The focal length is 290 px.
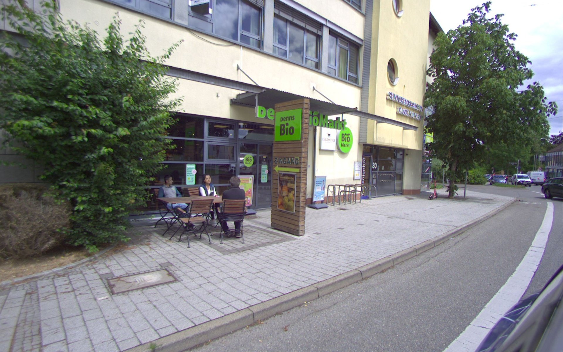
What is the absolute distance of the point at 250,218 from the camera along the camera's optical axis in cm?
841

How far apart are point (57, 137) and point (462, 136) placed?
19.2 meters

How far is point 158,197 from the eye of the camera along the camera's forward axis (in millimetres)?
6251

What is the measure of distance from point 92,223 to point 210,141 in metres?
4.41

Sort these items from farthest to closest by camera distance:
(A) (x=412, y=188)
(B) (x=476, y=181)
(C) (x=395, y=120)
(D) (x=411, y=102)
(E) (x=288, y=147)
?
(B) (x=476, y=181), (A) (x=412, y=188), (D) (x=411, y=102), (C) (x=395, y=120), (E) (x=288, y=147)

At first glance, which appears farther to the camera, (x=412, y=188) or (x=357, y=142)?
(x=412, y=188)

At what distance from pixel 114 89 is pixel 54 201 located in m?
1.81

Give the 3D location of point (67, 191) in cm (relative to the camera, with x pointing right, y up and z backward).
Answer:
(-386, -33, -535)

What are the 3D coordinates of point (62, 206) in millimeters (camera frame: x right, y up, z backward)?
(-3229, -489, -4367)

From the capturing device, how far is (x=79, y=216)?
14.7ft

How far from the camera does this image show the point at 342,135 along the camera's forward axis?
41.5 ft

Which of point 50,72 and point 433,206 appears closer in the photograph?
point 50,72

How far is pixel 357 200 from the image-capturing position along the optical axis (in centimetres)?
1327

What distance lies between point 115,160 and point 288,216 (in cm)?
371

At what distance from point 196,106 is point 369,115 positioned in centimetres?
693

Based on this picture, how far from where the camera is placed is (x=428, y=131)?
69.4ft

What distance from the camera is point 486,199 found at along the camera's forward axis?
16692 millimetres

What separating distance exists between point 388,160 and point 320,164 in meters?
8.65

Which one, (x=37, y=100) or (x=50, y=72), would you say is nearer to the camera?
(x=50, y=72)

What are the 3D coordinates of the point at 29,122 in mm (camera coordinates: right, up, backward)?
(-3002, 582, -3516)

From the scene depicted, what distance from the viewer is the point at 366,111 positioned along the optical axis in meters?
13.6

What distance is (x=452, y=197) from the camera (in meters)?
16.7

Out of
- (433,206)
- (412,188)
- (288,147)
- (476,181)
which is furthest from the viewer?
(476,181)
